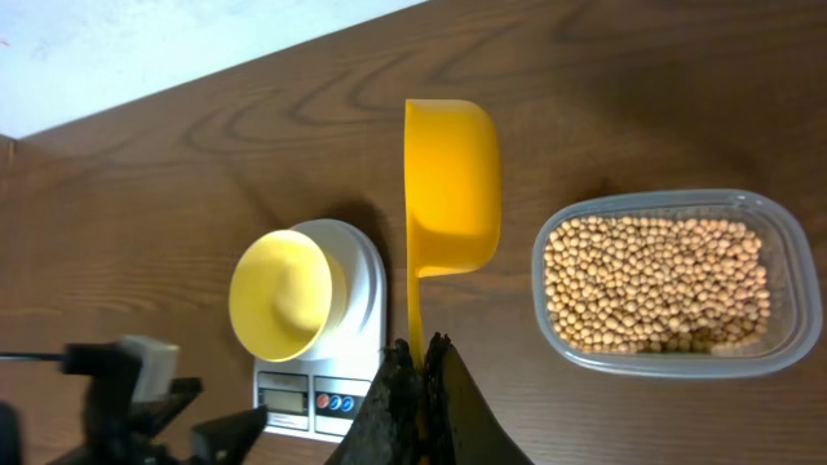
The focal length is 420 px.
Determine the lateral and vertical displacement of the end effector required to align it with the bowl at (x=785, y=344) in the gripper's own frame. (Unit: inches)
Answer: right: 8.7in, then down: 3.6in
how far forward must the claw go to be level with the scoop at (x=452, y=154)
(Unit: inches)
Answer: 1.4in
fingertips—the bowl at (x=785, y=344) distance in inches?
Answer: 10.6in
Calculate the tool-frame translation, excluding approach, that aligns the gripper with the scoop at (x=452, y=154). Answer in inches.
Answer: right: 0.4in, then up: 1.7in
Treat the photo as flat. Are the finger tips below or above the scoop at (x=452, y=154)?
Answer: below
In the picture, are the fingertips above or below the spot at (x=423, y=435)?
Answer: above
